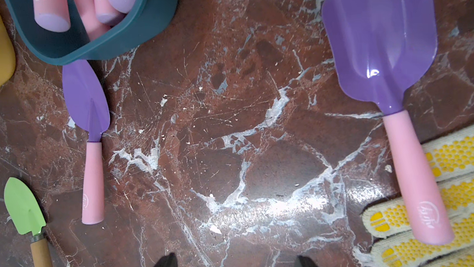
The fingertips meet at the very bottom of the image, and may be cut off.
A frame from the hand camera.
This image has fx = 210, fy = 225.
In the direction the fingers point, how far is the unreadable white script logo located at <429, 212> ahead of the jaws?
Answer:
~6 centimeters.
Side of the unreadable white script logo located at <429, 212> with respect to the end effector: left or right?
Answer:
Right.
